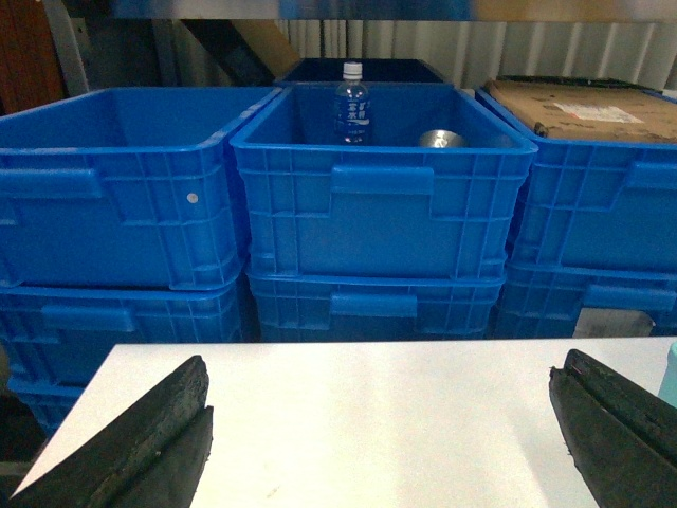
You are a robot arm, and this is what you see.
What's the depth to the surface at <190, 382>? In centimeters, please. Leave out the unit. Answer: 9.0
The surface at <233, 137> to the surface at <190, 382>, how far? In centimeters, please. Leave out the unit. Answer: 40.1
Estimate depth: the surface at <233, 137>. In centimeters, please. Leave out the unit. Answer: 44.8
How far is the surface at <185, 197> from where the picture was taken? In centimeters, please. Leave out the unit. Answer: 41.6
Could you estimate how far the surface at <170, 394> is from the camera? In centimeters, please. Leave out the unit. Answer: 8.3
